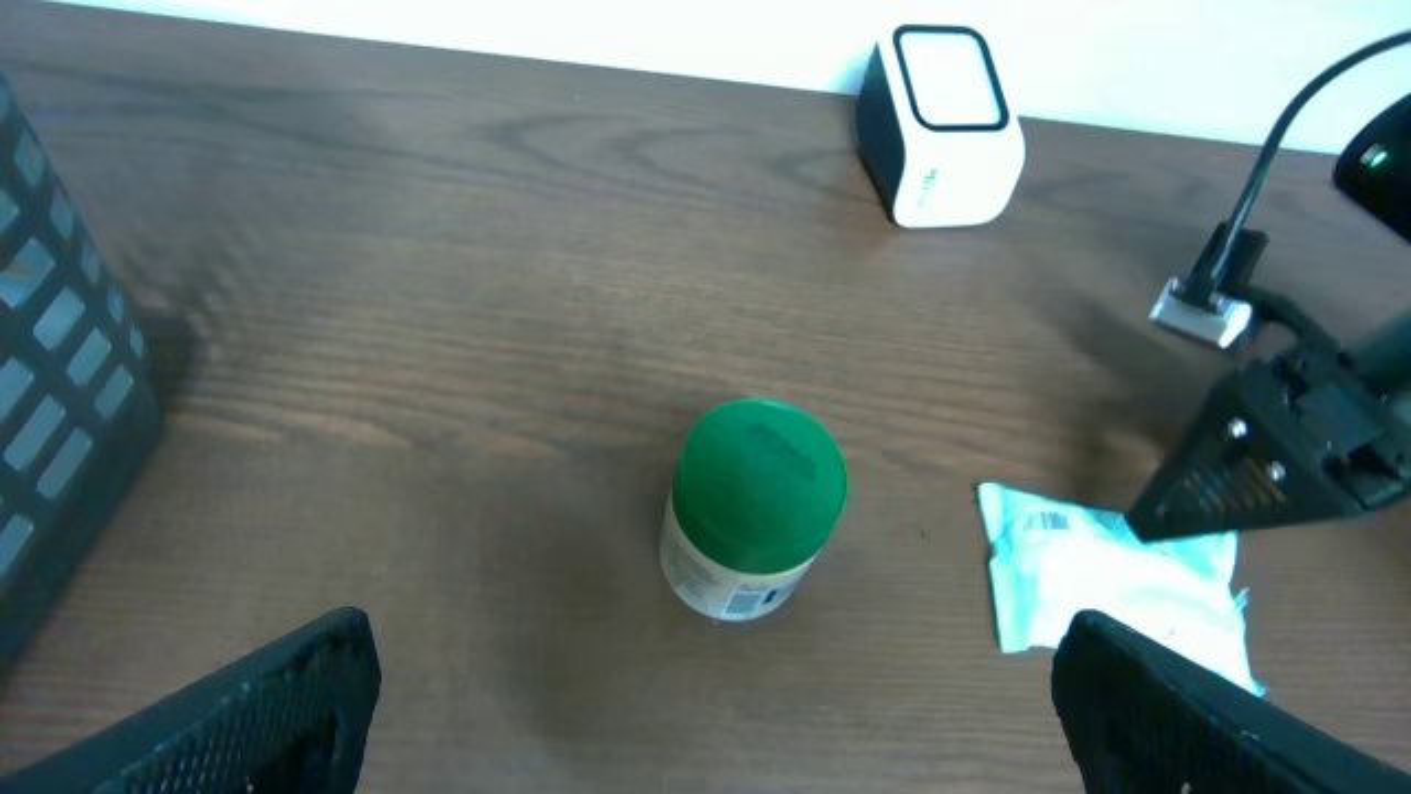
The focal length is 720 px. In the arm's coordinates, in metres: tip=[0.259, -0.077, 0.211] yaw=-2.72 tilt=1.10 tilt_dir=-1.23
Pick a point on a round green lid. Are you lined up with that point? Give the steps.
Round green lid: pixel (761, 473)
Going straight down, the gripper lands: below the picture
Gap right in the picture ≈ 0.041 m
Gap up in the picture ≈ 0.108 m
Picture right, in the arm's axes = (cos(yaw), sin(yaw)) = (cos(-2.72), sin(-2.72)) = (-0.912, -0.409)
Picture up, in the arm's axes = (-sin(yaw), cos(yaw)) = (0.409, -0.912)
Move = gap right * picture right + gap up * picture up = 0.041 * (-0.912, -0.409) + 0.108 * (0.409, -0.912) = (0.007, -0.115) m
Target = tip + move = (0.259, -0.077) + (0.007, -0.115) = (0.266, -0.192) m
Distance to move = sqrt(0.007^2 + (-0.115)^2) = 0.115 m
Lined up (within 0.02 m)? 0.115 >= 0.02, so no
